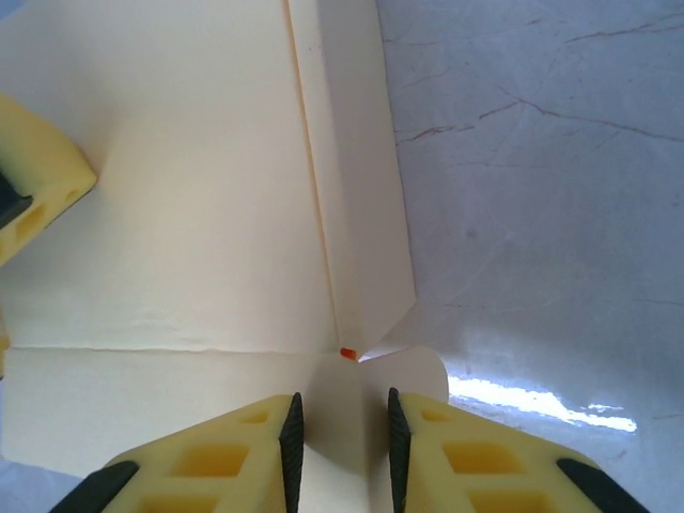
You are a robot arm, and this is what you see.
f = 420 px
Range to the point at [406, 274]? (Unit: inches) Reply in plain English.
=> Maybe 5 in.
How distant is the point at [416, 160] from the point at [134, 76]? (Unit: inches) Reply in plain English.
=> It comes to 3 in.
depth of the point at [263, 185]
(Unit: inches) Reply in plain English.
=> I'd estimate 4 in.
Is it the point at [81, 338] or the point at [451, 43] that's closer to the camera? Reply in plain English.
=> Closer: the point at [451, 43]
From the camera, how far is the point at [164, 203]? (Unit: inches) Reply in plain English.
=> Estimated at 4 in.
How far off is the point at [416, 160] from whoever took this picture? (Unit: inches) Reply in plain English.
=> About 5 in from the camera.
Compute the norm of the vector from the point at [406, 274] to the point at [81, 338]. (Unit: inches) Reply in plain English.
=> It comes to 4 in.
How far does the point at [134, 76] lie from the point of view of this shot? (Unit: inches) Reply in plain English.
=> Roughly 4 in.
